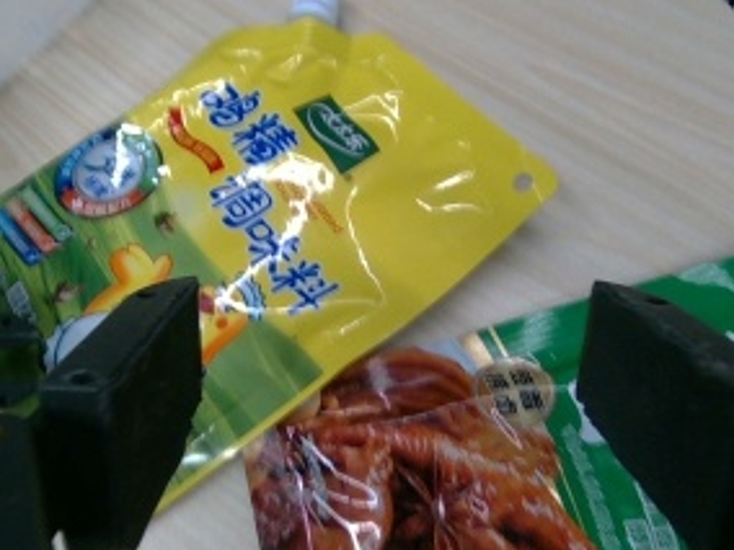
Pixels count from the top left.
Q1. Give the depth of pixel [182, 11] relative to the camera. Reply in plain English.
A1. In this image, the depth of pixel [182, 11] is roughly 25.5 centimetres.

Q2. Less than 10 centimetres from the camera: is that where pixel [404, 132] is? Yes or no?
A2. No

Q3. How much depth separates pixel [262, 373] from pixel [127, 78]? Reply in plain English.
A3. Seen from the camera, pixel [127, 78] lies further off than pixel [262, 373] by about 5.9 centimetres.

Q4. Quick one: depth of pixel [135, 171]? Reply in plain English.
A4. Pixel [135, 171] lies at roughly 21.0 centimetres from the camera.

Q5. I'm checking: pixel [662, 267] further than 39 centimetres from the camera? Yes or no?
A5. No

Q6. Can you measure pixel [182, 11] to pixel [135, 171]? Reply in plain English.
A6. Pixel [135, 171] lies at a distance from pixel [182, 11] of about 9.5 centimetres.

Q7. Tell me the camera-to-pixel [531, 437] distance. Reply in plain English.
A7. Pixel [531, 437] appears at a camera distance of 18.1 centimetres.

